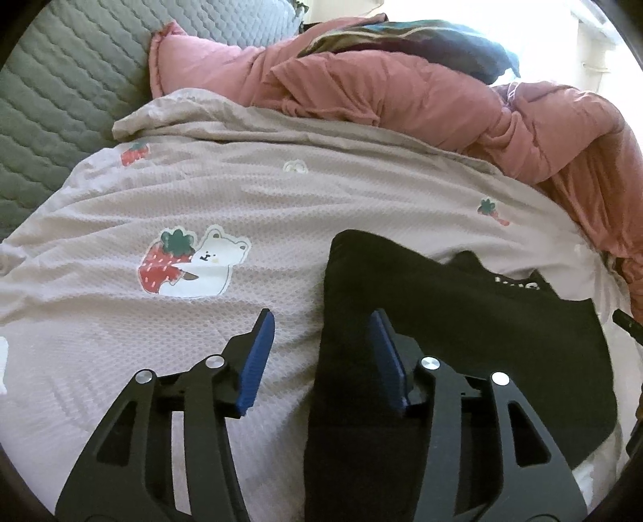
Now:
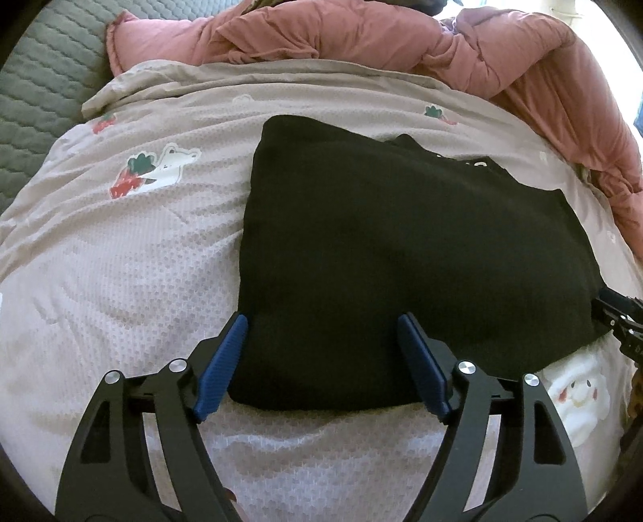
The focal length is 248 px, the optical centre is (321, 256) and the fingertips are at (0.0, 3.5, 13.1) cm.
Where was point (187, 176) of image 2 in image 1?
[237, 283]
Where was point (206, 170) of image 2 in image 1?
[261, 279]
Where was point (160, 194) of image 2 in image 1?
[205, 306]
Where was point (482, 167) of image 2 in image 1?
[532, 290]
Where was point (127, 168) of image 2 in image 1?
[160, 243]
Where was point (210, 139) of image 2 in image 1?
[263, 228]
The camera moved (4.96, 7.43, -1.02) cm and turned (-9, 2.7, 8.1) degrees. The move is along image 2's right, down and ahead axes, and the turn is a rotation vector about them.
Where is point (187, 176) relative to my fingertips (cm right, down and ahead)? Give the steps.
Same point in image 1: (237, 283)
Lens distortion: too large to triangulate
Depth by eye ≈ 19.0 cm
Right of the camera ≈ -11.9 cm
Down from the camera ≈ -7.1 cm
Offset = (right, down, depth) − fingertips = (-11.9, -7.1, 19.0) − (0.0, 3.5, 13.1) = (-11.9, -10.6, 5.9) cm
Between the fingers? no
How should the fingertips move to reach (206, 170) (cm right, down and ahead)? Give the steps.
Same point in image 1: (261, 279)
Lens distortion: too large to triangulate
Depth by eye ≈ 19.7 cm
Right of the camera ≈ -10.3 cm
Down from the camera ≈ -7.8 cm
Offset = (right, down, depth) − fingertips = (-10.3, -7.8, 19.7) − (0.0, 3.5, 13.1) = (-10.3, -11.3, 6.6) cm
Between the fingers? no
